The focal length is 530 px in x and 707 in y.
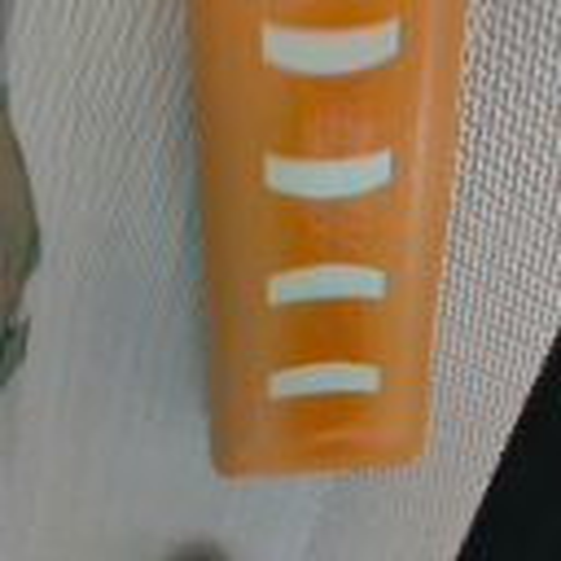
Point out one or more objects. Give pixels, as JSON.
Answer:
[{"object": "yellow-orange bread loaf", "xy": [330, 230]}]

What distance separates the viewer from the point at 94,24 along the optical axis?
113mm

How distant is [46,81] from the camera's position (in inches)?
4.59
